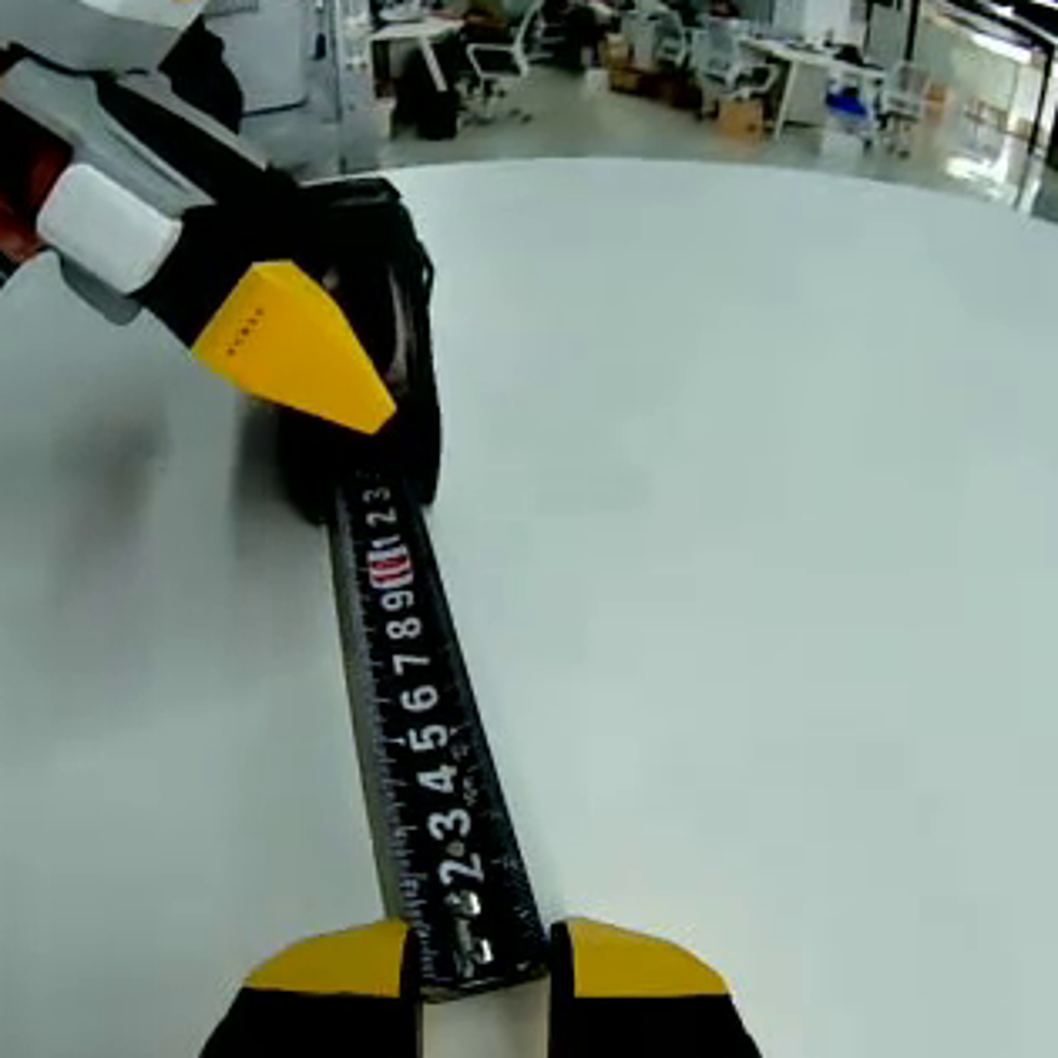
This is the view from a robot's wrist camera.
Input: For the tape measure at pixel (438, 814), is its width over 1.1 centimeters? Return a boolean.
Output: True
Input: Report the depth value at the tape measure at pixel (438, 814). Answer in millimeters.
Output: 125
